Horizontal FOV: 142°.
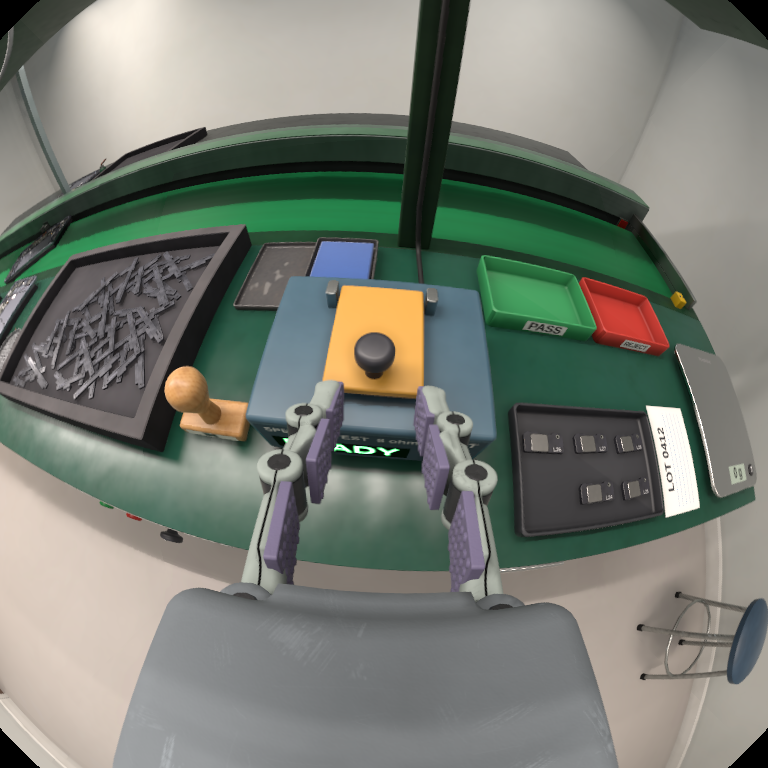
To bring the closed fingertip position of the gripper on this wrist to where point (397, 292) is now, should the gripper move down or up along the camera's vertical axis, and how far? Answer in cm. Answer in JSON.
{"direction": "up", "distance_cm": 8.3}

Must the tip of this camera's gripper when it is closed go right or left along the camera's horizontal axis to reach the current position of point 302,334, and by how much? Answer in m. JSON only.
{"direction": "left", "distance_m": 0.055}

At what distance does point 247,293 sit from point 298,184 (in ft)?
0.995

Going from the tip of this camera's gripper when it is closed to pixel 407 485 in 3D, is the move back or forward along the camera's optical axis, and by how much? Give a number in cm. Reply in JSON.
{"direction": "forward", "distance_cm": 8.5}

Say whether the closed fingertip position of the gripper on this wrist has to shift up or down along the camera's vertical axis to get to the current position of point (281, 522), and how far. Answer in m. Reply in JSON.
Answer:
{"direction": "down", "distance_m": 0.018}

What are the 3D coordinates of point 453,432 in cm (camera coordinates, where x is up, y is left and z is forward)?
(-1.9, -2.7, 11.6)

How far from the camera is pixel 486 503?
92 millimetres

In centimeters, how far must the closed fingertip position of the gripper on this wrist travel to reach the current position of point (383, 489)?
10.3

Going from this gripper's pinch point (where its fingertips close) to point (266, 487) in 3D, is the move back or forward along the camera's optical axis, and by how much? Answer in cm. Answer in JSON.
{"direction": "back", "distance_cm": 5.0}

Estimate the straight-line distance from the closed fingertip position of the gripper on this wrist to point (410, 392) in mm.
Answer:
45

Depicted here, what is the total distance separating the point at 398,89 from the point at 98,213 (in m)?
1.771

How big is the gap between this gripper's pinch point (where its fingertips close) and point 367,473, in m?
0.102

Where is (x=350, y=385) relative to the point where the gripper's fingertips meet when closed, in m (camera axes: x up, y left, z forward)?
(0.017, 0.017, 0.040)

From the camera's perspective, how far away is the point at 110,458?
212 millimetres

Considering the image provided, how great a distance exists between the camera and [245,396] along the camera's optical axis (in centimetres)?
25.2

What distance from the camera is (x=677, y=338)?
0.325 m

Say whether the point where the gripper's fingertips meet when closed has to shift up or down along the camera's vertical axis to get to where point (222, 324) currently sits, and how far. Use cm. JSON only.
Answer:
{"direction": "up", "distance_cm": 7.9}

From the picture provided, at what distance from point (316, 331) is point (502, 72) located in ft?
7.043

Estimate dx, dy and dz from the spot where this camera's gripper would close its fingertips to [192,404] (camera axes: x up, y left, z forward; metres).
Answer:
(0.004, 0.125, 0.040)

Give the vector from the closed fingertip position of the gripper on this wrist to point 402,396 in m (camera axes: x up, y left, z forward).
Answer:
(0.010, -0.013, 0.042)
